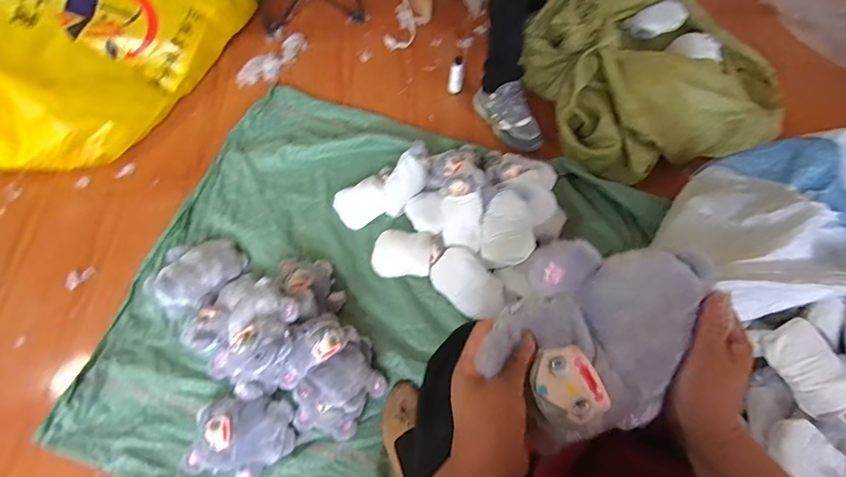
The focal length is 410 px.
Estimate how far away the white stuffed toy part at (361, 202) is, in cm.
104.2
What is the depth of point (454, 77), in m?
1.199
